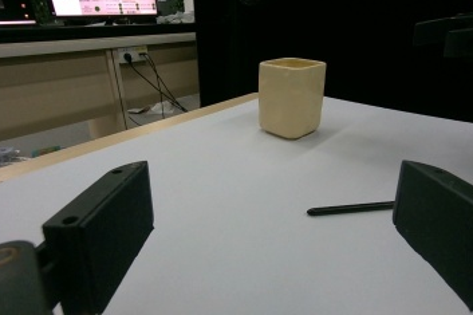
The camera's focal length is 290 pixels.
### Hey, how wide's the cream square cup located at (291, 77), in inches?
3.8

